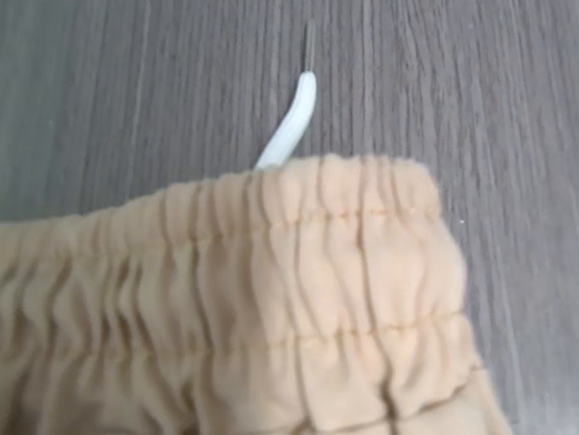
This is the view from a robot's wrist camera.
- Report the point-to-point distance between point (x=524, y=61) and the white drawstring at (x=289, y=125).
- Around 7.4 centimeters
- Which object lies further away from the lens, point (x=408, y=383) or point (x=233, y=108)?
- Point (x=233, y=108)
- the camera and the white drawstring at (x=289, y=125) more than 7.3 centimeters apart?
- Yep
